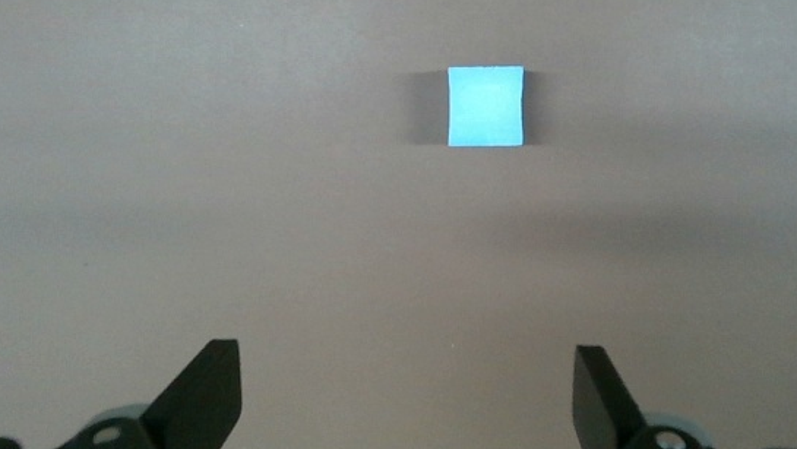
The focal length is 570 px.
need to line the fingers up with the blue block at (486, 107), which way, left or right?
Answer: Easy: right.
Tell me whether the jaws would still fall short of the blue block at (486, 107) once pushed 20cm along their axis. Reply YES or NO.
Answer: YES
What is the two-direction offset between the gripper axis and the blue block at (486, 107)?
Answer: It's 4.3cm to the right and 8.0cm up in the gripper's frame.
